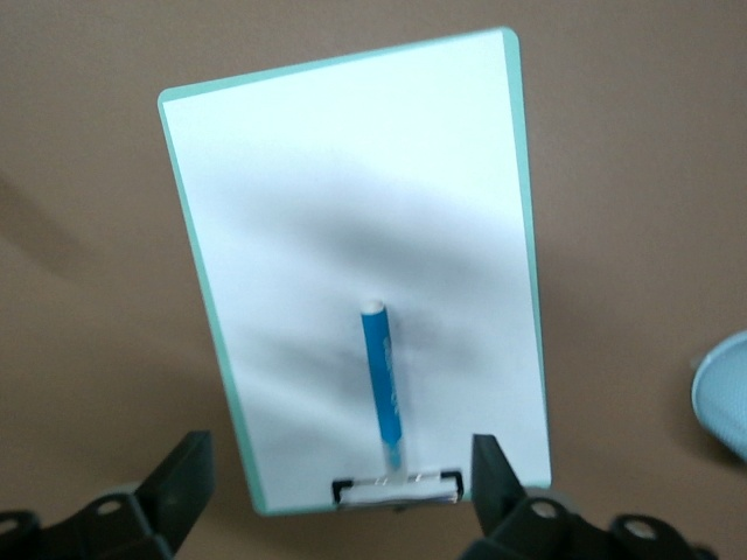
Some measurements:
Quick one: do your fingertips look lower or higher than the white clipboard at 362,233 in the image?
lower

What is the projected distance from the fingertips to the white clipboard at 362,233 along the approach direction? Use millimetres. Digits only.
137

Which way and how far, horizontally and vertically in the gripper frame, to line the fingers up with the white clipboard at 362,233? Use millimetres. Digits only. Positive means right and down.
(3, -75)

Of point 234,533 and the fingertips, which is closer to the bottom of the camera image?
point 234,533

